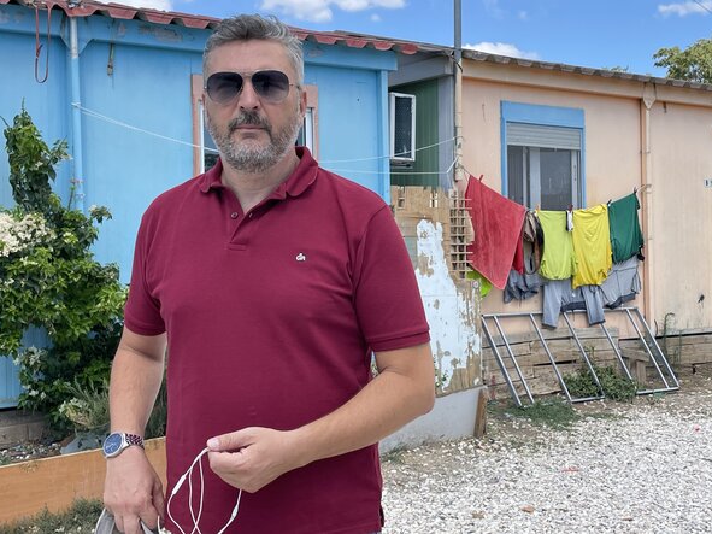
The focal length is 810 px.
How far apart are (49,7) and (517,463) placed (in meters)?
5.24

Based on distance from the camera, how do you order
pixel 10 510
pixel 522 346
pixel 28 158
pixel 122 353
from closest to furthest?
pixel 122 353 < pixel 10 510 < pixel 28 158 < pixel 522 346

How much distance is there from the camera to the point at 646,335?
10545 millimetres

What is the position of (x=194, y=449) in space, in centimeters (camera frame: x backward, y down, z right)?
(-186, 42, -37)

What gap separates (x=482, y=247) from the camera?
887cm

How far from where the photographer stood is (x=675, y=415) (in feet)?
28.4

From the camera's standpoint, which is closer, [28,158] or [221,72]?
[221,72]

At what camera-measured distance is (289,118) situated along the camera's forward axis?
1975mm

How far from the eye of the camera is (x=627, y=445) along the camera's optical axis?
739 centimetres

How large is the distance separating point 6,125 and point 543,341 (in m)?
6.14

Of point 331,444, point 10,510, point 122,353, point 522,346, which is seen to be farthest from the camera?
point 522,346

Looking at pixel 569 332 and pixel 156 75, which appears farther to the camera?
pixel 569 332

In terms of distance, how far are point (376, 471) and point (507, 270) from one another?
7.26 m

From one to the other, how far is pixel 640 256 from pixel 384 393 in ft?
30.7

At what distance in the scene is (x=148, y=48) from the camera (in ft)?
23.1

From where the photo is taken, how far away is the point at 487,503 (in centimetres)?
578

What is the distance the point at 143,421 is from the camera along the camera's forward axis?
6.89 ft

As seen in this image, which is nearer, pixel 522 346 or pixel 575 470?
pixel 575 470

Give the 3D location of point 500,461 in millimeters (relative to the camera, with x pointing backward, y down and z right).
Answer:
(-6880, 1658, 1236)

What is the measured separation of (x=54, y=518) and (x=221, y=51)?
407cm

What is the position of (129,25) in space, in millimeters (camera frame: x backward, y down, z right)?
(-6796, -2017, -1895)

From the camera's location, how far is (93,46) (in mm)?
6759

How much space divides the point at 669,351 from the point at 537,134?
3522 millimetres
